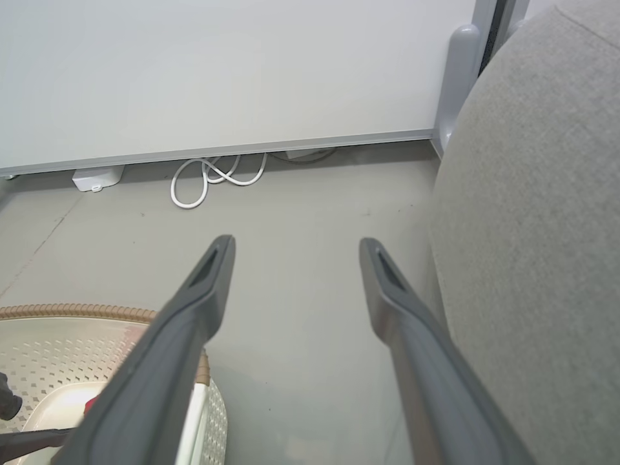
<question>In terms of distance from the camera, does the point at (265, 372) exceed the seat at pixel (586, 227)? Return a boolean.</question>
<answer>True</answer>
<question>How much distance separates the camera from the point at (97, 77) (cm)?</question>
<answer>48.7 cm.</answer>
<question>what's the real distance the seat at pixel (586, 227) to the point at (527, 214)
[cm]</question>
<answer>3.8 cm.</answer>
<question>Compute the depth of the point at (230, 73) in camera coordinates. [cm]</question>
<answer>48.7 cm.</answer>
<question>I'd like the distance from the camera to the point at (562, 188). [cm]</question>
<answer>14.3 cm.</answer>
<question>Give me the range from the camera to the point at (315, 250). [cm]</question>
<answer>50.6 cm.</answer>
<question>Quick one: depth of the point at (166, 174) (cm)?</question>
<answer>67.7 cm.</answer>
